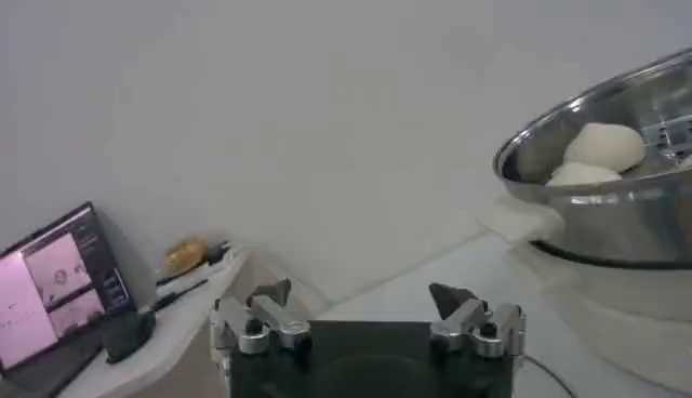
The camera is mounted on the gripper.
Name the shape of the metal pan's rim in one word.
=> Round
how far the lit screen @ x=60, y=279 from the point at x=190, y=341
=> 0.461m
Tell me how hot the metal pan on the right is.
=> Can't tell from a photo.
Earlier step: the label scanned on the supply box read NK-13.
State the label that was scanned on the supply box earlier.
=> NK-13
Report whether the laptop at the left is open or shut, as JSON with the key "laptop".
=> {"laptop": "open"}
